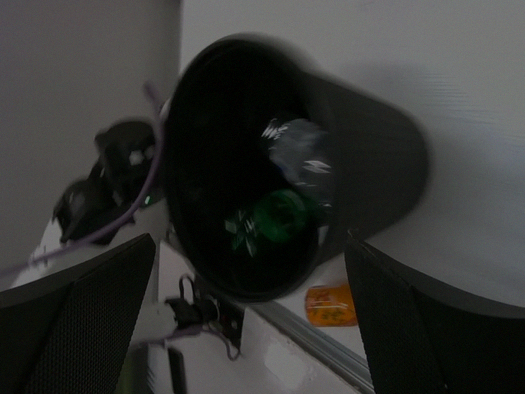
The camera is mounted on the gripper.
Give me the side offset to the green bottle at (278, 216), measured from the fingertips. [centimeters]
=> right 2.5 centimetres
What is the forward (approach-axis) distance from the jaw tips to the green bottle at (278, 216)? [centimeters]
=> 15.6 centimetres
